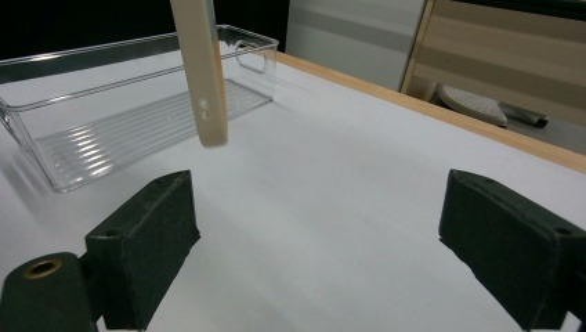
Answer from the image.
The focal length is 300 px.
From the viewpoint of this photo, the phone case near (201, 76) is 11.7 cm away.
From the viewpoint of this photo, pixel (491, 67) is 119.5 cm away.
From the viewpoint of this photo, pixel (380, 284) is 19.0 cm away.
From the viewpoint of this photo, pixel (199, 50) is 10.9 cm away.
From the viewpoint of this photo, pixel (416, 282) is 19.2 cm away.
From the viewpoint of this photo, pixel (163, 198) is 7.8 cm away.
